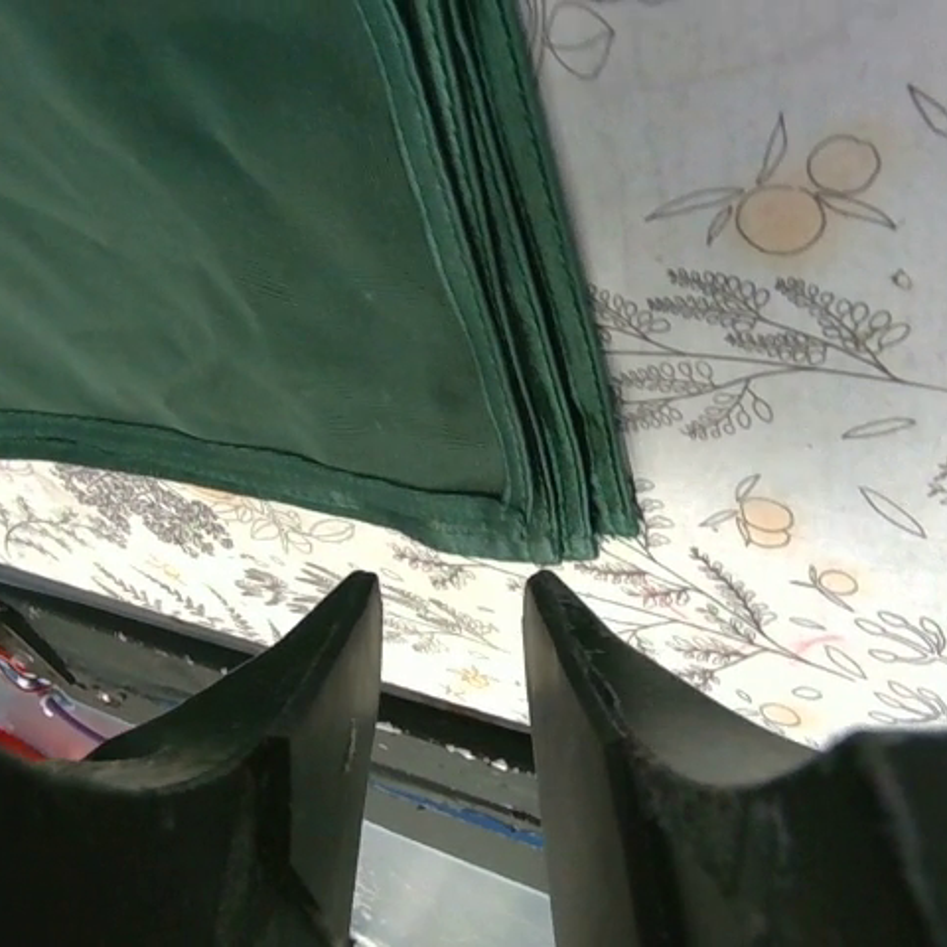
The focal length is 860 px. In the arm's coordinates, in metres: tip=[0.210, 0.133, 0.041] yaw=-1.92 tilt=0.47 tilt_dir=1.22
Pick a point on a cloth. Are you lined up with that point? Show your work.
Cloth: pixel (160, 235)
Going straight down, the gripper lands at: (526, 464)
Error right in the image ≈ -0.084 m
Error up in the image ≈ 0.026 m
Image right, in the arm's axes = (cos(yaw), sin(yaw)) = (cos(-1.92), sin(-1.92)) = (-0.342, -0.940)
Image up, in the arm's axes = (-sin(yaw), cos(yaw)) = (0.940, -0.342)
Move = error right × image right + error up × image up = -0.084 × (-0.342, -0.940) + 0.026 × (0.940, -0.342) = (0.053, 0.070) m
Target = tip + move = (0.210, 0.133) + (0.053, 0.070) = (0.263, 0.203) m
Length of the move = √(0.053² + 0.070²) = 0.088 m
Lined up (within 0.02 m)? 0.088 ≥ 0.02, so no
